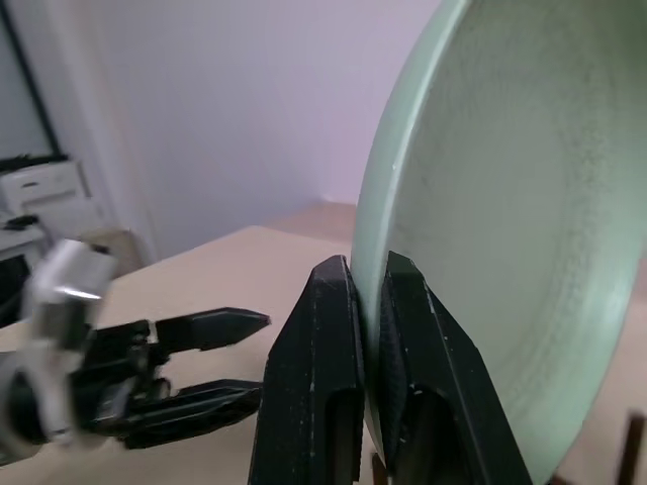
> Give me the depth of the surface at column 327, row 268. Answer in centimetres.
8.0 cm
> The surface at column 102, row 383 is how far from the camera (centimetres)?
21.2 cm
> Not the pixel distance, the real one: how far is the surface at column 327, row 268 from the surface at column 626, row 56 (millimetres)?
151 mm
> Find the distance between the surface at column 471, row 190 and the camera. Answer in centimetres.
12.2 cm
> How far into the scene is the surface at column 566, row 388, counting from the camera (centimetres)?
17.3 cm
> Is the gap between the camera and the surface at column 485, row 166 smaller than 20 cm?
yes
